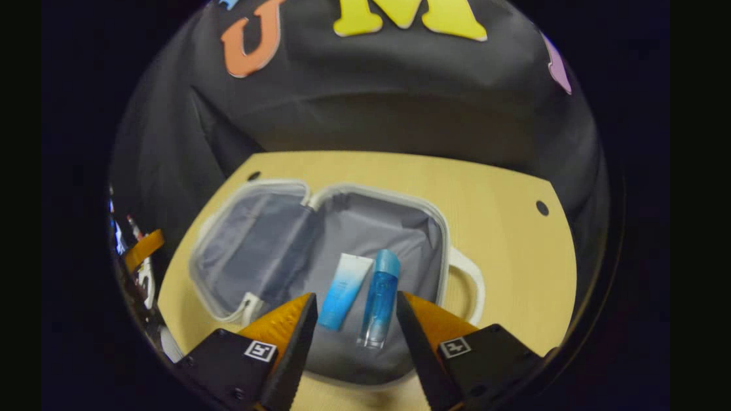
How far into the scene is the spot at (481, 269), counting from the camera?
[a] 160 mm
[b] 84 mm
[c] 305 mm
c

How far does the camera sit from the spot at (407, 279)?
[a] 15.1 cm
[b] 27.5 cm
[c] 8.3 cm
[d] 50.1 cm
b

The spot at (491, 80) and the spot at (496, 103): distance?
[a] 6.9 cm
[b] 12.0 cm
a

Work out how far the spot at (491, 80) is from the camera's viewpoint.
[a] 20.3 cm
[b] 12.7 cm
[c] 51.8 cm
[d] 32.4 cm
d

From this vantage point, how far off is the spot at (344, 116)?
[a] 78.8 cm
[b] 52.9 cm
b

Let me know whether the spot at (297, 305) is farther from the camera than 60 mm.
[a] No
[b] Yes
b

